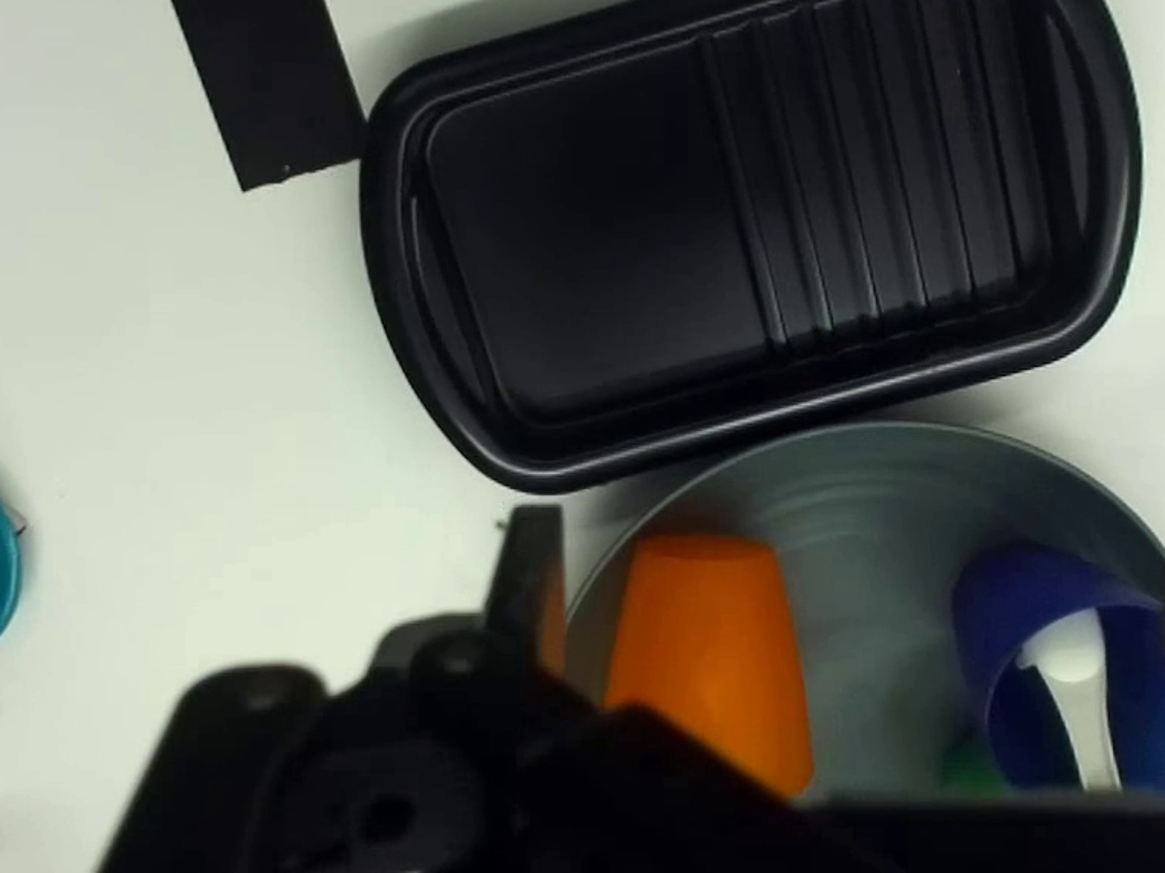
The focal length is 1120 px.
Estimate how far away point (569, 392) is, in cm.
41.1
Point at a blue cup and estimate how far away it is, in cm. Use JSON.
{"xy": [1014, 612], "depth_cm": 37.1}
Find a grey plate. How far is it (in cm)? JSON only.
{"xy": [884, 438], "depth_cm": 39.2}
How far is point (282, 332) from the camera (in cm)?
40.9
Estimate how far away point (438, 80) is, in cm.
36.1
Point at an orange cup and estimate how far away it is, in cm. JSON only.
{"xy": [714, 659], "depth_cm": 37.3}
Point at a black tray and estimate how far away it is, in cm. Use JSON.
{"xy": [609, 228], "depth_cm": 39.3}
